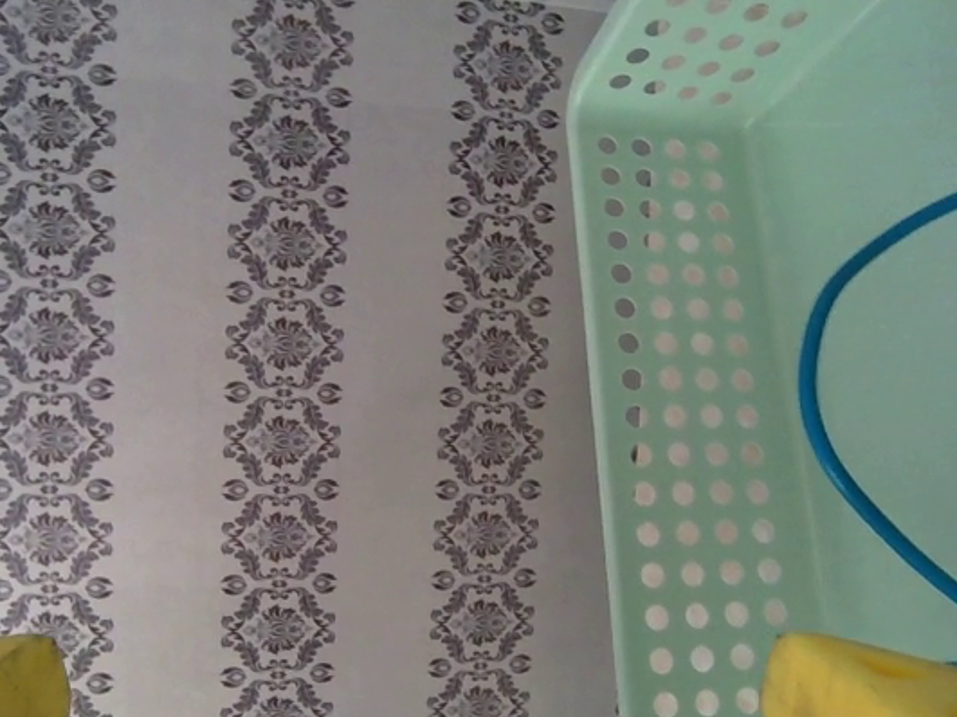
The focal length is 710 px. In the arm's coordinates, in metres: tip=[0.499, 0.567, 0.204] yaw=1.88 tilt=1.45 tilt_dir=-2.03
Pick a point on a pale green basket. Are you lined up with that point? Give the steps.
Pale green basket: pixel (768, 112)
Where the gripper would land, going straight down: right of the image
Offset right in the image ≈ -0.114 m
Offset up in the image ≈ 0.209 m
Image right, in the arm's axes = (cos(yaw), sin(yaw)) = (cos(1.88), sin(1.88)) = (-0.304, 0.953)
Image up, in the arm's axes = (-sin(yaw), cos(yaw)) = (-0.953, -0.304)
Move = offset right * image right + offset up * image up = -0.114 * (-0.304, 0.953) + 0.209 * (-0.953, -0.304) = (-0.165, -0.172) m
Target = tip + move = (0.499, 0.567) + (-0.165, -0.172) = (0.334, 0.395) m
Distance to move = sqrt((-0.165)^2 + (-0.172)^2) = 0.238 m
Lined up (within 0.02 m)? 0.238 >= 0.02, so no
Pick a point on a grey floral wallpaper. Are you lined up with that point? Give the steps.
Grey floral wallpaper: pixel (213, 373)
Where the gripper would land, going straight down: right of the image
Offset right in the image ≈ -0.315 m
Offset up in the image ≈ 0.153 m
Image right, in the arm's axes = (cos(yaw), sin(yaw)) = (cos(1.88), sin(1.88)) = (-0.304, 0.953)
Image up, in the arm's axes = (-sin(yaw), cos(yaw)) = (-0.953, -0.304)
Move = offset right * image right + offset up * image up = -0.315 * (-0.304, 0.953) + 0.153 * (-0.953, -0.304) = (-0.050, -0.347) m
Target = tip + move = (0.499, 0.567) + (-0.050, -0.347) = (0.449, 0.220) m
Distance to move = sqrt((-0.050)^2 + (-0.347)^2) = 0.351 m
Lined up (within 0.02 m)? 0.351 >= 0.02, so no
